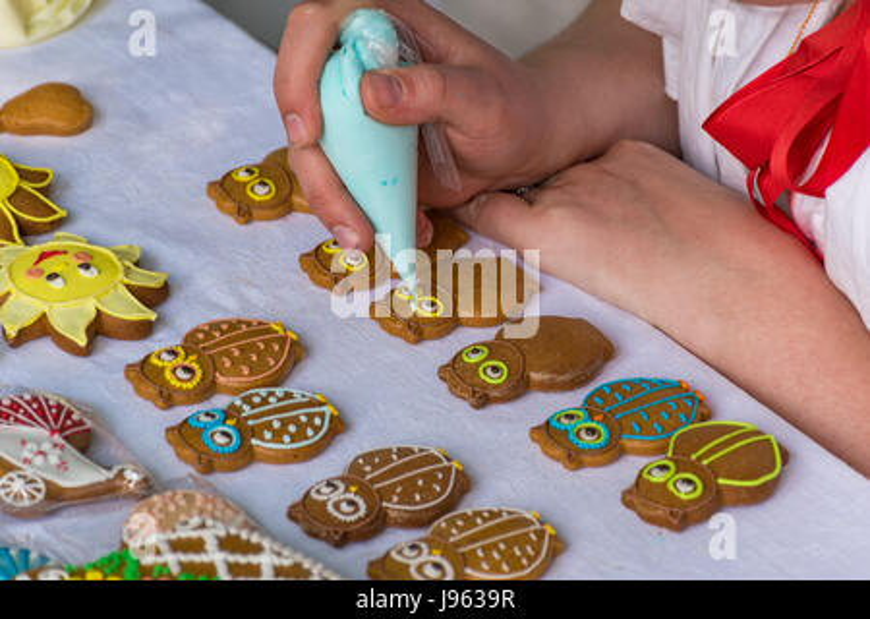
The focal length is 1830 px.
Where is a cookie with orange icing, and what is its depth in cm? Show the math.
Pixel: (217, 362)
Endpoints: (130, 382), (298, 341)
Apparent size = √((298 - 130)² + (382 - 341)²) = 173 px
True size ≈ 7.0 cm
Depth = focal length · true size / apparent size = 1830 · 7.0 / 173 = 74.0 cm
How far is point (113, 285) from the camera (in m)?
0.776
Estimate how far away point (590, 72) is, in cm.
91.7
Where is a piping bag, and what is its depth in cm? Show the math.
Pixel: (374, 140)
Endpoints: (352, 14), (408, 289)
Apparent size = √((408 - 352)² + (289 - 14)²) = 281 px
True size ≈ 11.8 cm
Depth = focal length · true size / apparent size = 1830 · 11.8 / 281 = 76.8 cm
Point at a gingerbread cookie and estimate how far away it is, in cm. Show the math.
Pixel: (474, 548)
Endpoints: (370, 563), (557, 536)
Apparent size = √((557 - 370)² + (563 - 536)²) = 189 px
True size ≈ 6.9 cm
Depth = focal length · true size / apparent size = 1830 · 6.9 / 189 = 66.8 cm
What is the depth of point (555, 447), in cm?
71.3
